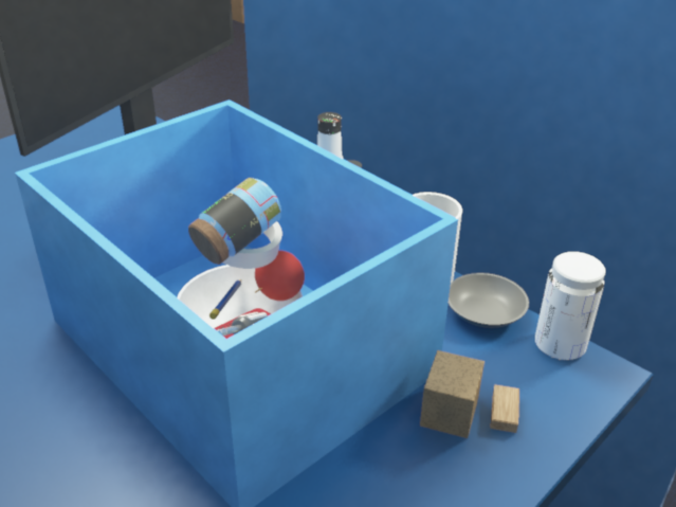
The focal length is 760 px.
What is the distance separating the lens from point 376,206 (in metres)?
0.86

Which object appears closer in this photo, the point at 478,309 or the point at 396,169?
the point at 478,309

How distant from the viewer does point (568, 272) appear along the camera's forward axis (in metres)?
0.87

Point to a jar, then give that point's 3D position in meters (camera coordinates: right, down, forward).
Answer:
(569, 305), at (0.270, 0.060, 0.881)

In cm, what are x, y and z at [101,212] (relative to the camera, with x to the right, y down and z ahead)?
(-29.7, -5.2, 94.7)

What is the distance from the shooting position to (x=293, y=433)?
74.8cm

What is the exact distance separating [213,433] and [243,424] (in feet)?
0.15

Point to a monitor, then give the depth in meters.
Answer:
(95, 57), 1.117 meters

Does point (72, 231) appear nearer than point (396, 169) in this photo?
Yes

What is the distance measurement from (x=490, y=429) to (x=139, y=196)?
522mm

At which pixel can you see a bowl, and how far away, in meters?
(487,300), 1.024 meters

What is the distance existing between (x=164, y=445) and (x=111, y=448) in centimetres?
5.6

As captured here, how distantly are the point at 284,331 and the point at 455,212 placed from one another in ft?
1.41

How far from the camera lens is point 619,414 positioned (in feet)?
2.85

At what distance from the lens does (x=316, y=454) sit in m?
0.80

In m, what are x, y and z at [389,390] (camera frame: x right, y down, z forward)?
(0.058, 0.153, 0.848)

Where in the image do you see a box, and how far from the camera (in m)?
(452, 394), 0.804 m

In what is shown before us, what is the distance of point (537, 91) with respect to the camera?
127.0cm

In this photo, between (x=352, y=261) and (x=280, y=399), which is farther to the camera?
(x=352, y=261)

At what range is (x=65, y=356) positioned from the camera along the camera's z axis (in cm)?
93.0

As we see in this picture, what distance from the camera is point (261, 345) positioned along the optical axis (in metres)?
0.65
